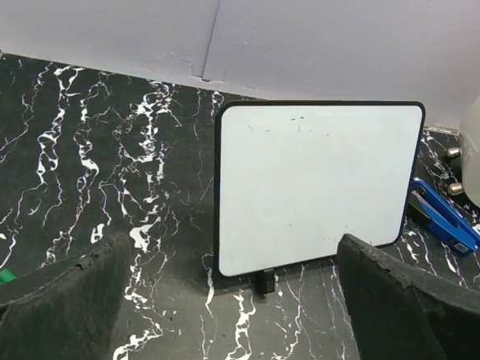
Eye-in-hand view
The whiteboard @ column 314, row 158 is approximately 20.3 centimetres in width.
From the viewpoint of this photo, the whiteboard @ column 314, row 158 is 41.9 centimetres away.
